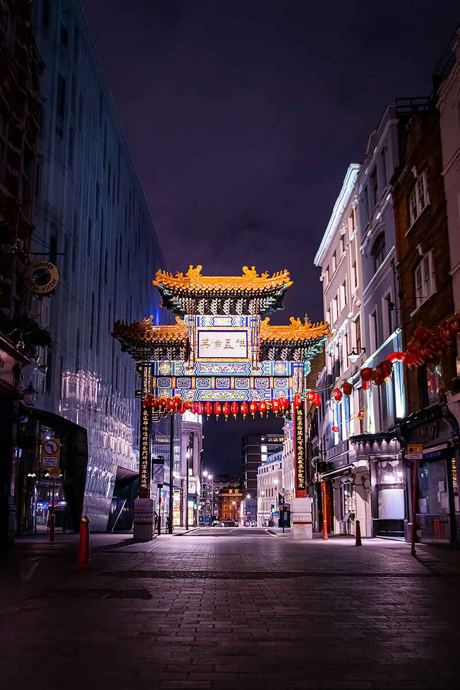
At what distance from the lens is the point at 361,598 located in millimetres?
10039

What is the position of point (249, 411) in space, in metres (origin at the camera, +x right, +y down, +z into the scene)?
(1.00, 3.37, 32.09)

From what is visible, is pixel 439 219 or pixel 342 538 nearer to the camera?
pixel 439 219

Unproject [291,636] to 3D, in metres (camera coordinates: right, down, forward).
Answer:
(0.68, 3.22, 7.03)

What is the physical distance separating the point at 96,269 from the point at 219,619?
3615cm

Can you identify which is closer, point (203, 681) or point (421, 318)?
point (203, 681)

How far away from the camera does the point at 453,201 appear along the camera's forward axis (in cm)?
2288

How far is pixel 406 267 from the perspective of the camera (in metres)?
28.3

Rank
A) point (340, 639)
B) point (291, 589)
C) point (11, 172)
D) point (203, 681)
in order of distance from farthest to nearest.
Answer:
point (11, 172)
point (291, 589)
point (340, 639)
point (203, 681)

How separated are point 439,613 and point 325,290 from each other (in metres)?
42.0

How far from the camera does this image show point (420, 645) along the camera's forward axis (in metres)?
6.44

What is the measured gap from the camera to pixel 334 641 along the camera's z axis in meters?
6.77

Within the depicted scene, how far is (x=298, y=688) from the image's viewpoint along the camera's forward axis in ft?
16.5

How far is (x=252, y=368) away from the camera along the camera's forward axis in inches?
1235

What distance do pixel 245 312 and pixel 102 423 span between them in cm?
1562

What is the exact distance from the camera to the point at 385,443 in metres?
30.0

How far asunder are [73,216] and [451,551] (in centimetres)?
2674

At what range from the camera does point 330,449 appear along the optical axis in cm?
4391

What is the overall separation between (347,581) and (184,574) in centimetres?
364

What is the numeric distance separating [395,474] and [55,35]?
29245 mm

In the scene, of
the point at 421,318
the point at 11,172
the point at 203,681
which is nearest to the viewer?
the point at 203,681

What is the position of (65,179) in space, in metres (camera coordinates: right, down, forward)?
(-9.13, -9.16, 35.34)
